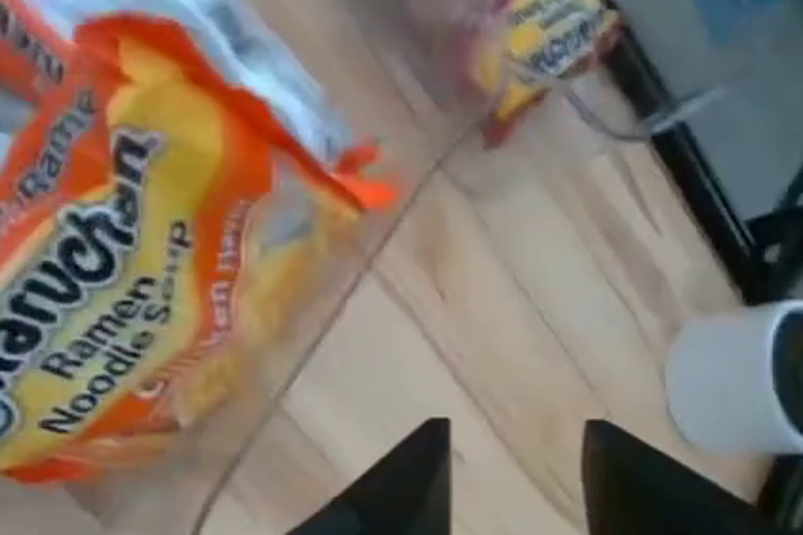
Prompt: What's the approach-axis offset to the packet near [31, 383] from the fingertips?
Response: 41mm.

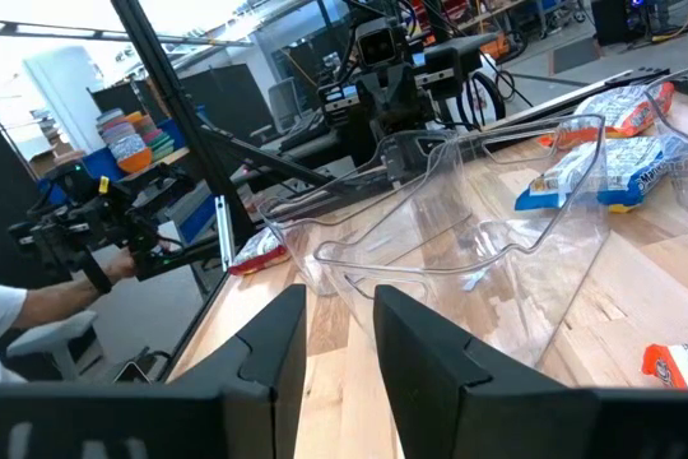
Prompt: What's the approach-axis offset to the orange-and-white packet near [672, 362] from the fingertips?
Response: 87mm.

